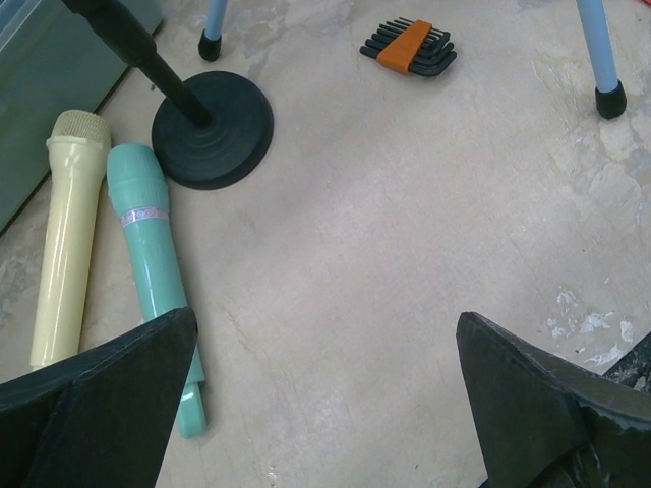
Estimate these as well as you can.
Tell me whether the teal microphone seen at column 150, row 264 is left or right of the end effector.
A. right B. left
B. left
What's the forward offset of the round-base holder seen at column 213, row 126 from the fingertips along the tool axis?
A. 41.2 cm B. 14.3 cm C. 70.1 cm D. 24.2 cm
D. 24.2 cm
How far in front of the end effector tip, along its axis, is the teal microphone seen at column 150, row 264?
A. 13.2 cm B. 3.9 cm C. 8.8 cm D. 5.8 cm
A. 13.2 cm
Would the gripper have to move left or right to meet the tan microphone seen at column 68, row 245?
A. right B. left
B. left
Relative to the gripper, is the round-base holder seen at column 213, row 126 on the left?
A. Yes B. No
A. Yes
